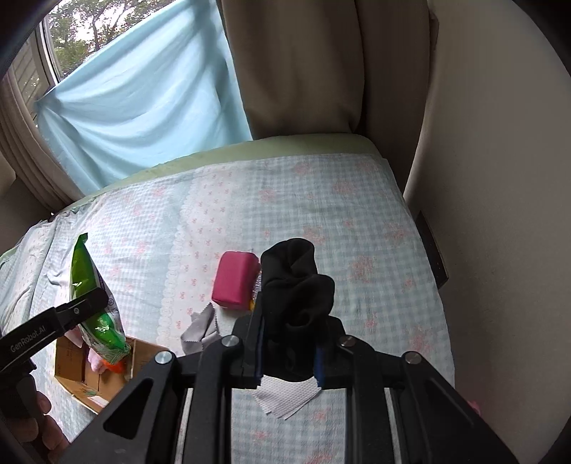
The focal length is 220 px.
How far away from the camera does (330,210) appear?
45.5 centimetres

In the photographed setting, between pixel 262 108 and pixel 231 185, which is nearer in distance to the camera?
pixel 231 185

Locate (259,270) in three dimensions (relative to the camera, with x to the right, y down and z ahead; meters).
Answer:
(-0.048, 0.047, 0.399)

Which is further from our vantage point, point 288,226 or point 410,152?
point 410,152

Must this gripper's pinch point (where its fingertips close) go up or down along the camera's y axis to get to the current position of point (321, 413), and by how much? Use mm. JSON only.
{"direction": "down", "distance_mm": 221}

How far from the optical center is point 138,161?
0.913 m

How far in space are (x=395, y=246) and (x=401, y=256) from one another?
0.025 m

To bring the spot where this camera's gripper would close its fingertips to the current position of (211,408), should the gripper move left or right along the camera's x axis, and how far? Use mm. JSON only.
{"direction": "left", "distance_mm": 20}

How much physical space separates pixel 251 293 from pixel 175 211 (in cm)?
34.3

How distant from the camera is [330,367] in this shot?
0.068 metres

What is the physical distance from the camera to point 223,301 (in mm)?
352

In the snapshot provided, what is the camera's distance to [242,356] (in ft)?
0.234

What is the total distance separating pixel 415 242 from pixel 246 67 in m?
0.623

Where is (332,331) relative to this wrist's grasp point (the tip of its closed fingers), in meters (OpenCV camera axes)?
(0.019, 0.001, -0.042)

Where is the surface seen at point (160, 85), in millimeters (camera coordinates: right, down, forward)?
(-516, -653, 609)

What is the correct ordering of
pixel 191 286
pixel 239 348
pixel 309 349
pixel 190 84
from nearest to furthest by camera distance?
pixel 239 348 → pixel 309 349 → pixel 191 286 → pixel 190 84

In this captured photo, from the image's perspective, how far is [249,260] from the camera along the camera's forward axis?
383 mm

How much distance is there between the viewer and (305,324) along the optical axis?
95 millimetres

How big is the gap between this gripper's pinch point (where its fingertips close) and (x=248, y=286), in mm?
248

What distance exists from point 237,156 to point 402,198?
477 mm

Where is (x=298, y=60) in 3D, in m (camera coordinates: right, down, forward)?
(0.035, -0.490, 0.430)

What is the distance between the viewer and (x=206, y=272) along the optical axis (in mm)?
427

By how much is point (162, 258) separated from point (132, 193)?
0.368 meters

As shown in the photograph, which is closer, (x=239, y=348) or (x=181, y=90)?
(x=239, y=348)

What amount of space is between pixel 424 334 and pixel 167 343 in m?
0.472

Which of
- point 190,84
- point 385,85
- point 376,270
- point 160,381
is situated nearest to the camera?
point 160,381

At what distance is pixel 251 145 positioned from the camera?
64.9 cm
